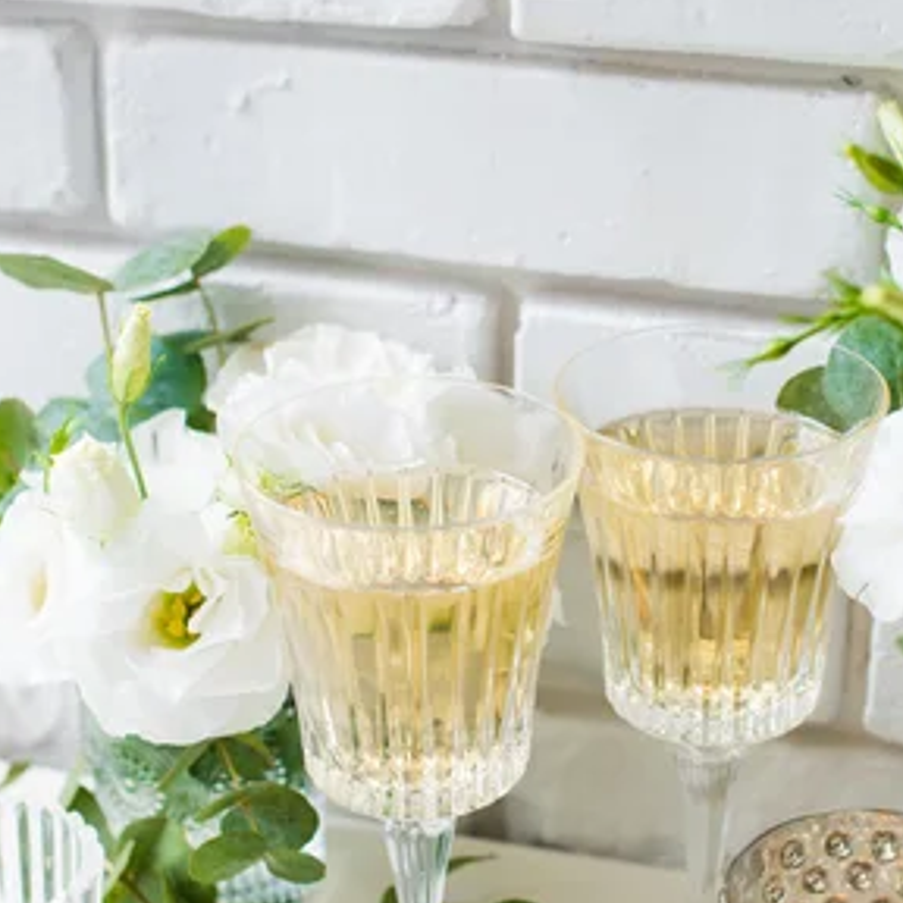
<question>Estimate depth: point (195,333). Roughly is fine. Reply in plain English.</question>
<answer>I'd estimate 995 millimeters.</answer>
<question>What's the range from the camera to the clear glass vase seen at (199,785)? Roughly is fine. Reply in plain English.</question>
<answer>Somewhere near 981 millimeters.</answer>
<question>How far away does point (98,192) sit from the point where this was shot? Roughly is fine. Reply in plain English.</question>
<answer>The camera is 1010 millimeters from point (98,192).</answer>
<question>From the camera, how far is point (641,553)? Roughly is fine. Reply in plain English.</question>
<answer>It's 897 millimeters away.</answer>
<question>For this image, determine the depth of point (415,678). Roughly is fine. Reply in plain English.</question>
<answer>Estimated at 869 millimeters.</answer>
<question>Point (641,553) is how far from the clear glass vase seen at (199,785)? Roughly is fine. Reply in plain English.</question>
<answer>Just about 151 millimeters.</answer>
